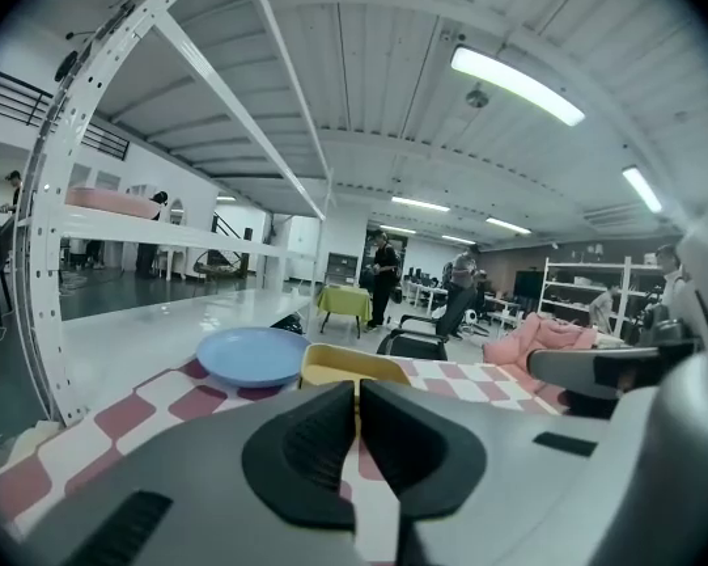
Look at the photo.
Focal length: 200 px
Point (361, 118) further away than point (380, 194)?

Nope.

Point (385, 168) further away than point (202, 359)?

Yep.

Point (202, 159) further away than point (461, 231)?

Nope.

